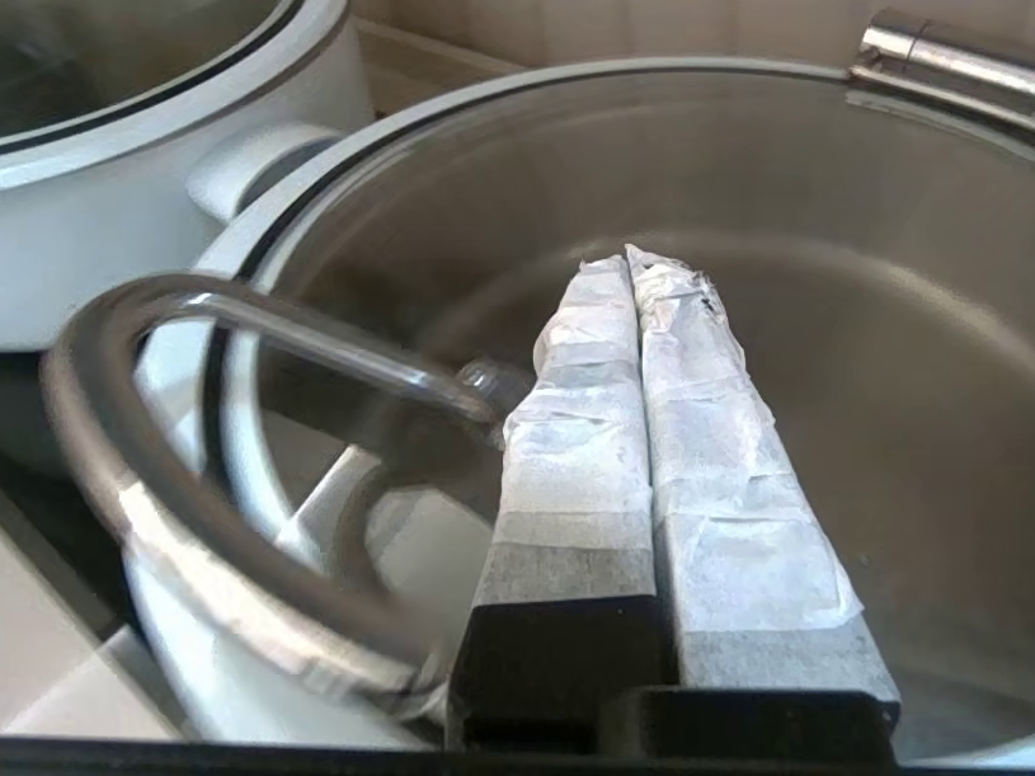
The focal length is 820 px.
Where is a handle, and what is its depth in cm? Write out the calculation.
Position in the image: (262, 155)
Edge pixels: (197, 203), (303, 123)
Apparent size = sqrt((303 - 197)^2 + (203 - 123)^2) = 133 px
Real size ≈ 6.5 cm
Depth = focal length * real size / apparent size = 820 * 6.5 / 133 = 40.1 cm
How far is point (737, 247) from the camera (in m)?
0.382
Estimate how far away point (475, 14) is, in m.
0.604
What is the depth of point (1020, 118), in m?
0.323
